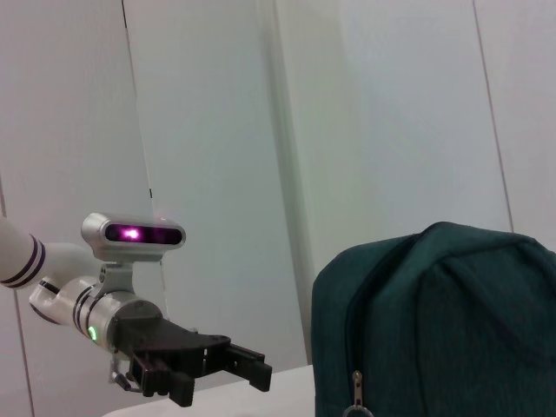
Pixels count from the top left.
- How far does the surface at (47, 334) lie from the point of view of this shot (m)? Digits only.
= 1.257
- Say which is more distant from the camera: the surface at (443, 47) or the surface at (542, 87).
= surface at (443, 47)
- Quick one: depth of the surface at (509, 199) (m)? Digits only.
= 0.714
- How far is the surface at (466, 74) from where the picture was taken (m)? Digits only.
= 0.759
